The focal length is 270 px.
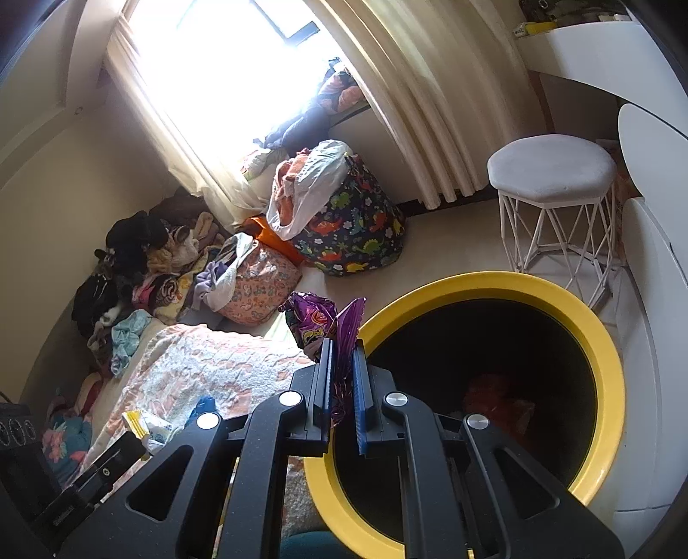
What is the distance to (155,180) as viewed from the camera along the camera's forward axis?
201.8 centimetres

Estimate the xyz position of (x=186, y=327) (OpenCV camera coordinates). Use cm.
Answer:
(-48.5, 14.1, 71.2)

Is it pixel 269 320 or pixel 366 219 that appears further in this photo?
pixel 269 320

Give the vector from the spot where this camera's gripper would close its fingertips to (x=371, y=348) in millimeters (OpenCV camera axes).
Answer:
(29, 32, 140)

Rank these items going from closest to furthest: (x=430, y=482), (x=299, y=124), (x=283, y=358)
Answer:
(x=430, y=482)
(x=283, y=358)
(x=299, y=124)

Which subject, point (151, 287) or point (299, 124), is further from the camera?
point (151, 287)

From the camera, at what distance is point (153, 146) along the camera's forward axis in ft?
4.781

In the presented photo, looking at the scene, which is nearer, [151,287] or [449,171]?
[449,171]

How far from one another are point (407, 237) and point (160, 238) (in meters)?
1.535

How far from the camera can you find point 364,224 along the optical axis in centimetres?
109.2

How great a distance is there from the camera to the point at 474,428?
6.1cm

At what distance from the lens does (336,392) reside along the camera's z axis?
11.0 cm

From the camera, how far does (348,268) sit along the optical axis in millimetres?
1246

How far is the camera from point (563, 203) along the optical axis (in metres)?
0.356

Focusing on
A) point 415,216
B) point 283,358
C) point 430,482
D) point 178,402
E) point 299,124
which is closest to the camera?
point 430,482

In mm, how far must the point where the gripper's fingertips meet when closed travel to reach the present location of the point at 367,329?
149

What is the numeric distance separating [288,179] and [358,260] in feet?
1.554

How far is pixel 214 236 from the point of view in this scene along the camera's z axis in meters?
1.730

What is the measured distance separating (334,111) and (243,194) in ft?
2.730

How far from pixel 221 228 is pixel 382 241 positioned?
1.244m

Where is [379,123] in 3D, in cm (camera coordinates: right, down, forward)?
(17.1, -72.6, 104.3)

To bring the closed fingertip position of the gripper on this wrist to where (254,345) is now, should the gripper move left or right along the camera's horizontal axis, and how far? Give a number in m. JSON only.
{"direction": "left", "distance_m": 0.150}

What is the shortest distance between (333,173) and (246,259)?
2.378ft

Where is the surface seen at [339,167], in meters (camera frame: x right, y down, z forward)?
(-0.010, -0.458, 0.983)

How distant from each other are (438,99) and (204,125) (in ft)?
4.645

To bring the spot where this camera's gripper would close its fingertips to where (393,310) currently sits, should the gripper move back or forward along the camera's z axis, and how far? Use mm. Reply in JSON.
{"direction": "forward", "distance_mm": 146}

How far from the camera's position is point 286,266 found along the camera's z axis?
1574 millimetres
